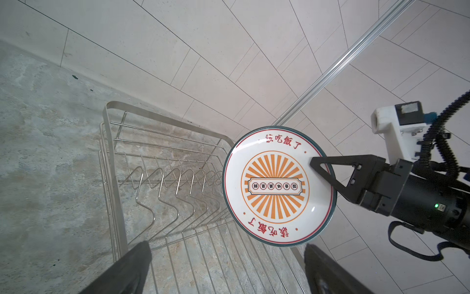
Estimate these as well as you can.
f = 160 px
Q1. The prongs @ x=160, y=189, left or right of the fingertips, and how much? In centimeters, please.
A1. 13 centimeters left.

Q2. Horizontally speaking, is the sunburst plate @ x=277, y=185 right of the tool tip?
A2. Yes.

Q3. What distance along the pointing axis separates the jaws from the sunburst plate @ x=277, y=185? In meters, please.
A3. 0.17 meters.

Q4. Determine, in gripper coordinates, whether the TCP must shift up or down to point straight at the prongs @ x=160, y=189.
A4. Down.

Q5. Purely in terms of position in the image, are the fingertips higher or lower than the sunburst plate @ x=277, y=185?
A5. Lower.

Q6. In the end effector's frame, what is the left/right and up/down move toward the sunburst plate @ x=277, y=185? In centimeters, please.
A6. 9 centimeters right, 9 centimeters down.

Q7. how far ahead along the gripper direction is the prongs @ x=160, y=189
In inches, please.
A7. 8 inches.

